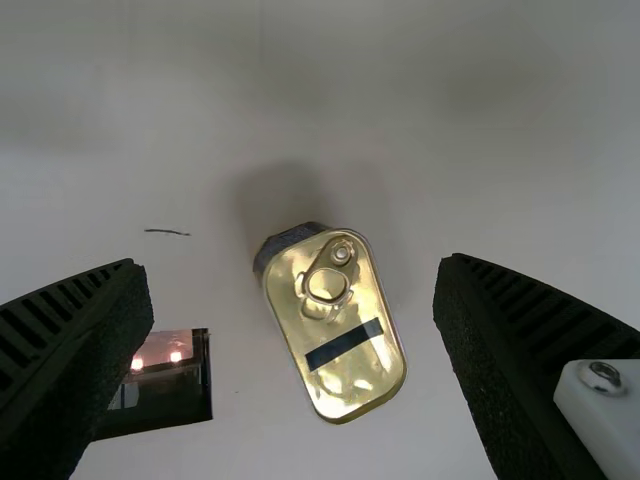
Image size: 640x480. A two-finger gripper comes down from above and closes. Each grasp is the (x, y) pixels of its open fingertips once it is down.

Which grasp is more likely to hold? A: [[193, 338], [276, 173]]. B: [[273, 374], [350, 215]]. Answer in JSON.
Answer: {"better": "B", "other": "slips"}

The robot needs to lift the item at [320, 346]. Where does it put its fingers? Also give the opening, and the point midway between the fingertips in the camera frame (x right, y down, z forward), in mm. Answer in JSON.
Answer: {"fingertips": [[257, 339], [387, 279]], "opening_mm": 74, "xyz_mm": [2, 38, 200]}

